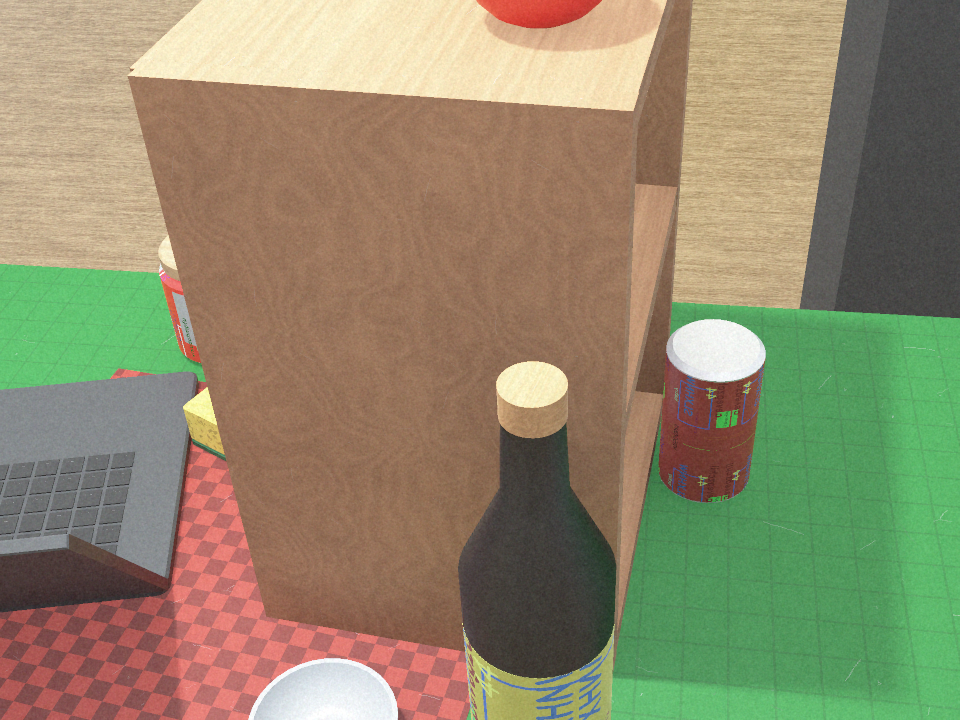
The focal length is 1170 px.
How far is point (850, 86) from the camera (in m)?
1.815
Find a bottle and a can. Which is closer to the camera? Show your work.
Bottle: pixel (537, 571), depth ≈ 52.5 cm
Can: pixel (710, 409), depth ≈ 78.1 cm
Comparison: 52.5 < 78.1
Answer: bottle
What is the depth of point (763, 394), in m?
0.930
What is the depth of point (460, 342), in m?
0.588
